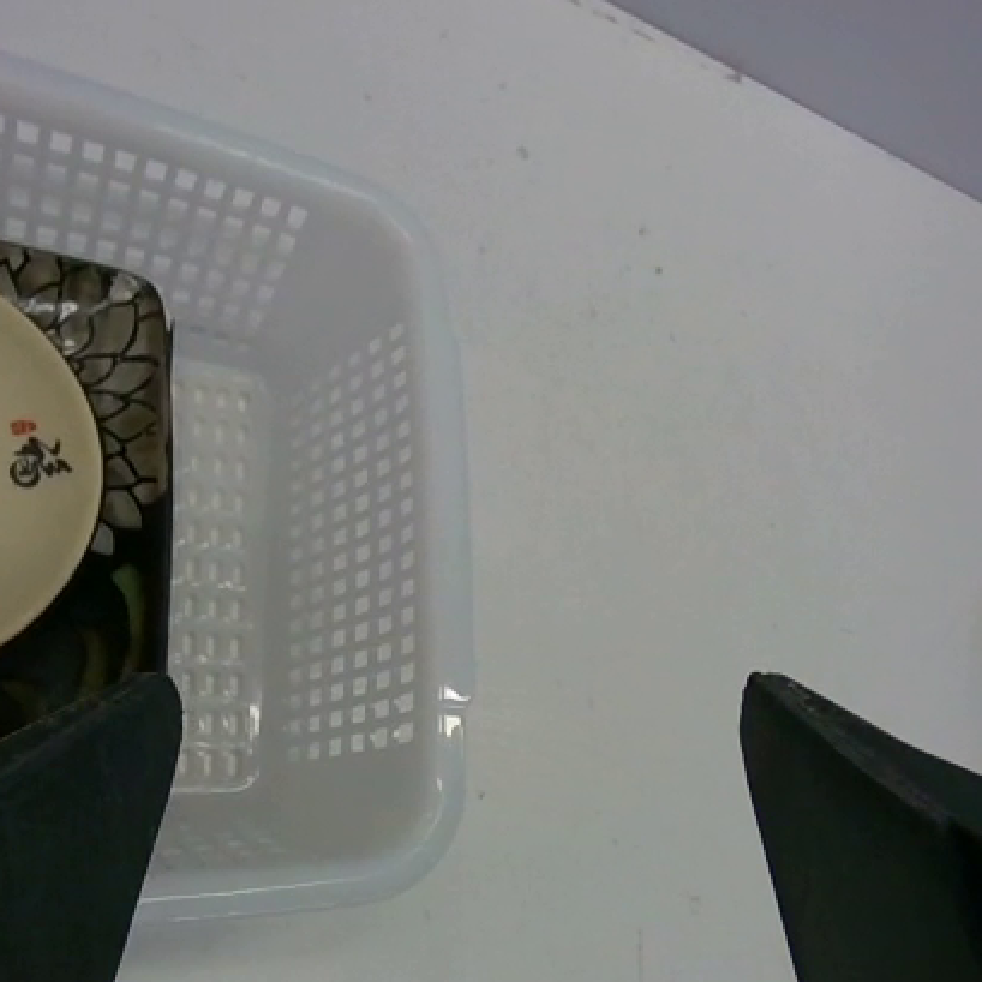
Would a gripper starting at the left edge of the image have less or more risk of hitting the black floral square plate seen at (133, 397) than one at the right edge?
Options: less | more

more

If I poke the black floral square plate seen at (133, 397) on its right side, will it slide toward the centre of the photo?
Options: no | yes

no

